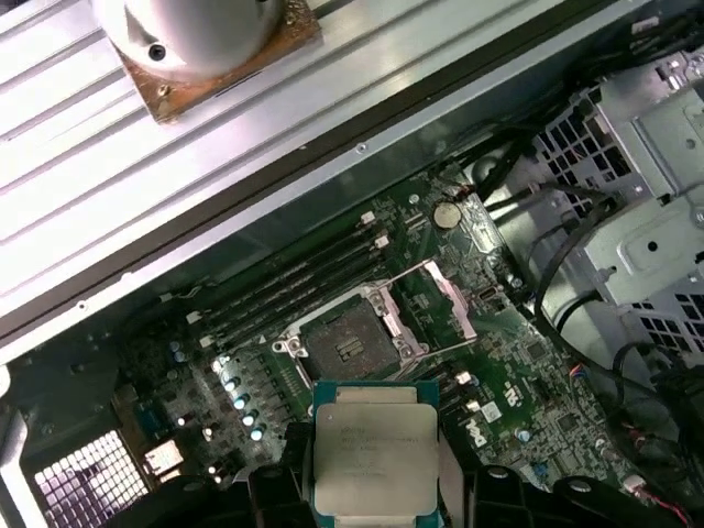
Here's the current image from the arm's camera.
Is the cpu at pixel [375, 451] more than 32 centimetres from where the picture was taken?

no

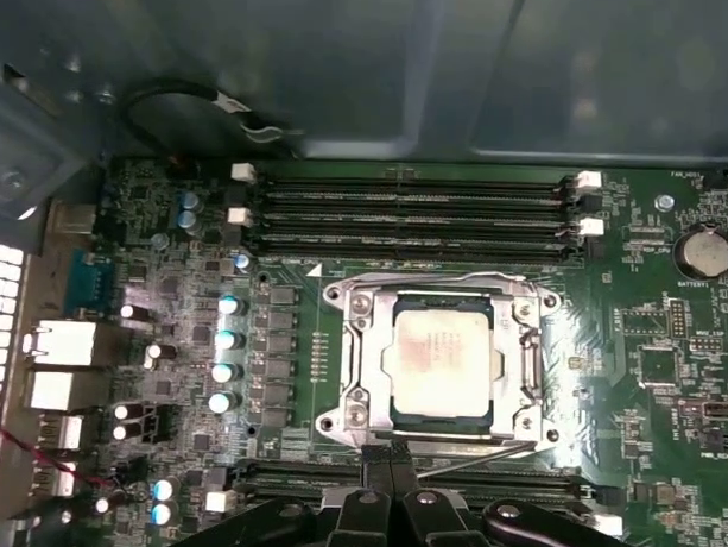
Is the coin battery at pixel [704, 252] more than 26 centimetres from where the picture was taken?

no

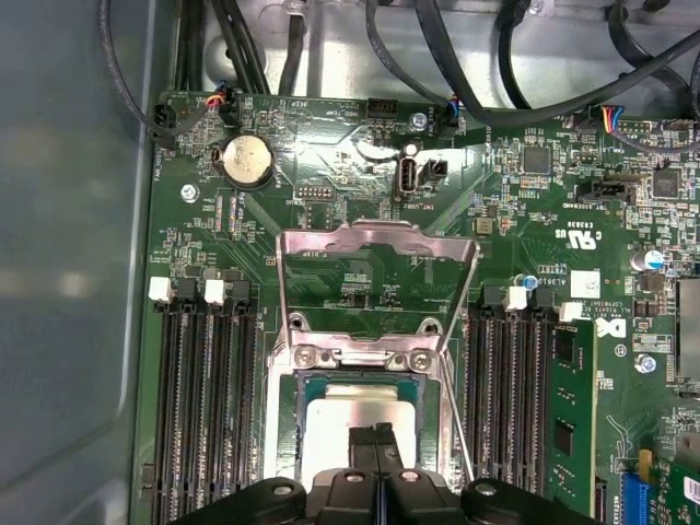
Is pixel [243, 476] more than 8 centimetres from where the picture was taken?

yes

